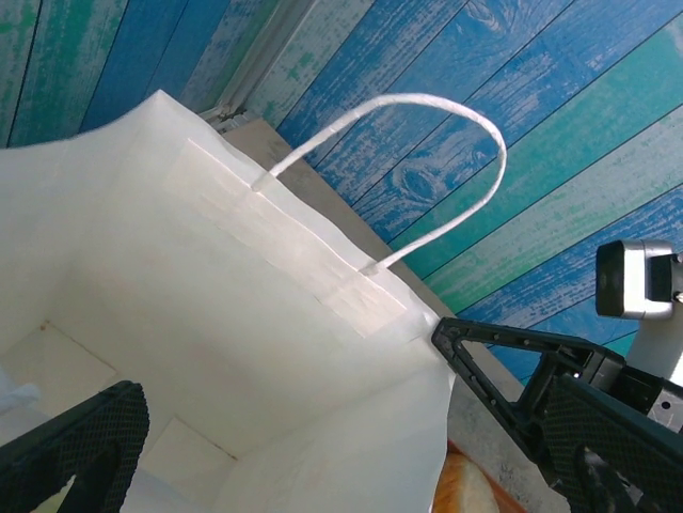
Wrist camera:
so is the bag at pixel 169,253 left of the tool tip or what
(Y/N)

Y

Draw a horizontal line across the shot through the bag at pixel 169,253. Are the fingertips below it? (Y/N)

Y

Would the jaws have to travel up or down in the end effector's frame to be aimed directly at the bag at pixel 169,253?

down

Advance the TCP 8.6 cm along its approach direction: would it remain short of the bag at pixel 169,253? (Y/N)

Y

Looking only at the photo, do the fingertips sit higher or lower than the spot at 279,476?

higher

